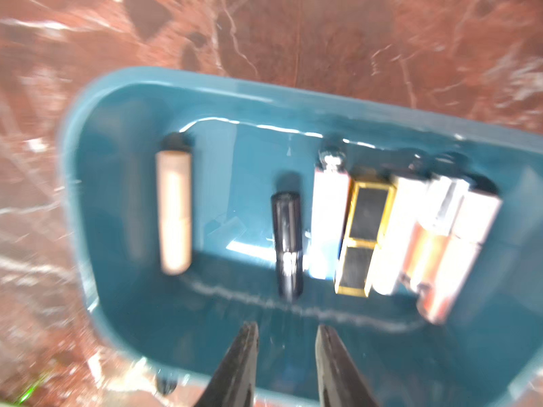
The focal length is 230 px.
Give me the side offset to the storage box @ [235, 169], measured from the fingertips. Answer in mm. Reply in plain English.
38 mm left, roughly.
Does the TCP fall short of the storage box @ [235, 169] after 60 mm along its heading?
yes
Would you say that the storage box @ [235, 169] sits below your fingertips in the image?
No.
